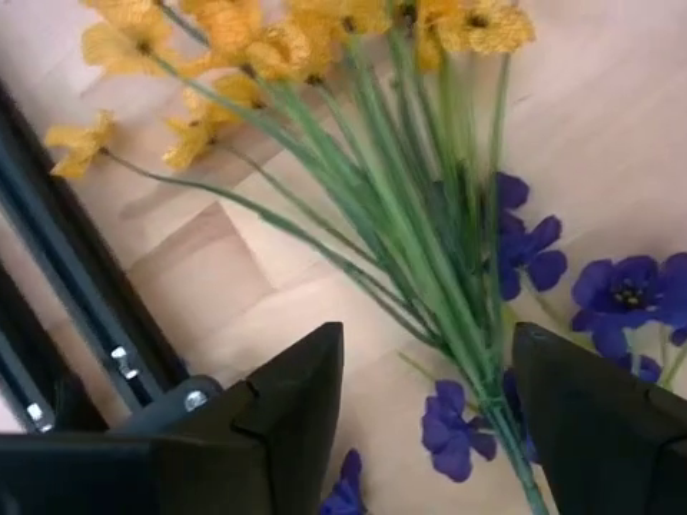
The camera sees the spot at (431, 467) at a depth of 0.188m.
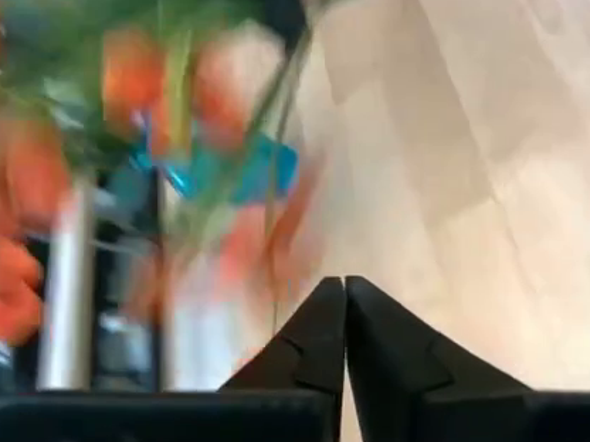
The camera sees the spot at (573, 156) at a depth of 0.199m.
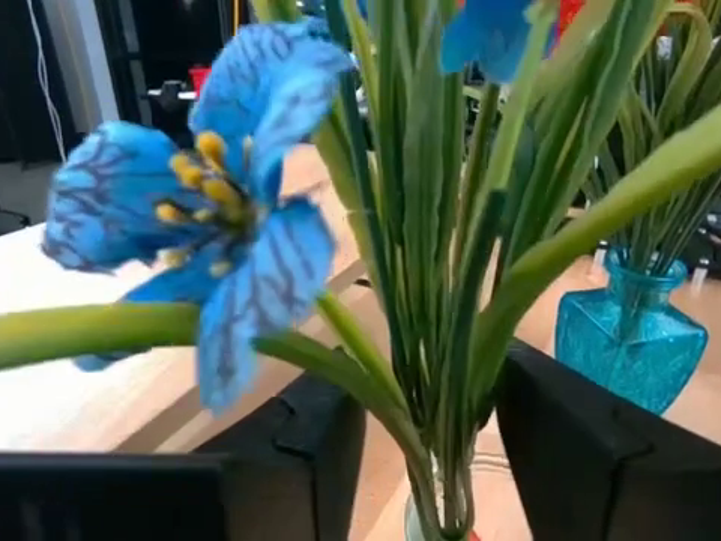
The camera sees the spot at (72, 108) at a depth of 3.700m.
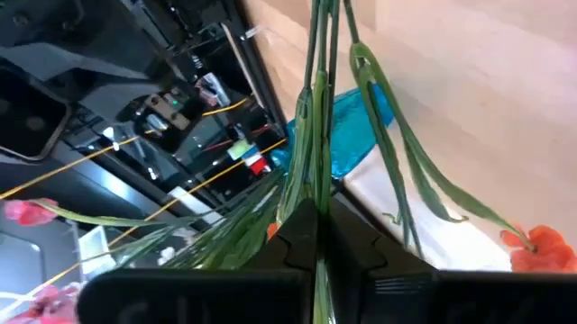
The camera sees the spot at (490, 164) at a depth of 0.236m.
